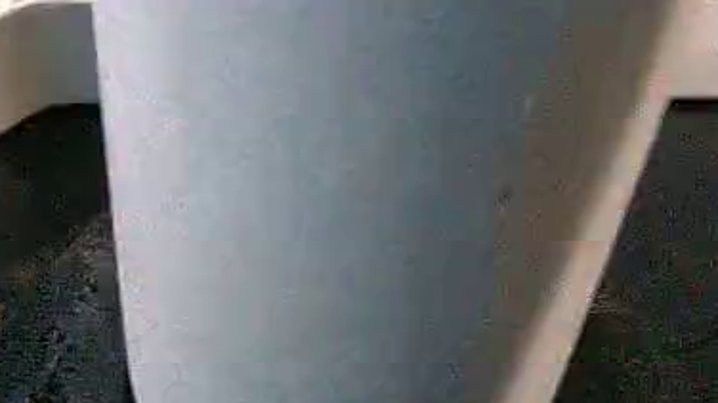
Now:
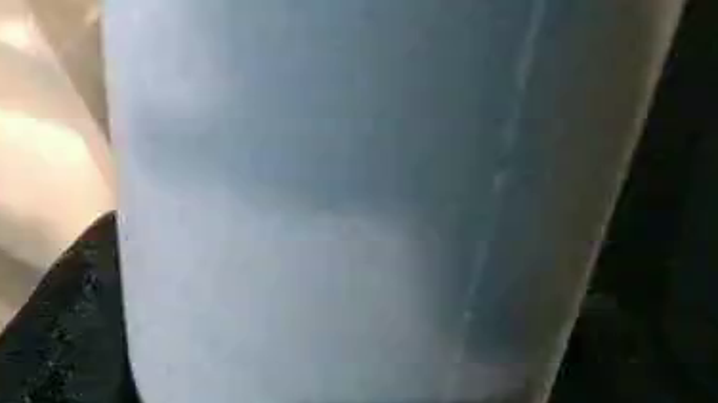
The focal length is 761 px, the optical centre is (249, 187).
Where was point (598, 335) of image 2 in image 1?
on the gripper
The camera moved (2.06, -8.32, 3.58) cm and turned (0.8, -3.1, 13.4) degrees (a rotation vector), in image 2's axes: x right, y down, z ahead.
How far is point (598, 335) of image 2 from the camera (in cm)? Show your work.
Match in image 1: it moves with the camera, so can't triangulate
Estimated depth ≈ 7.3 cm
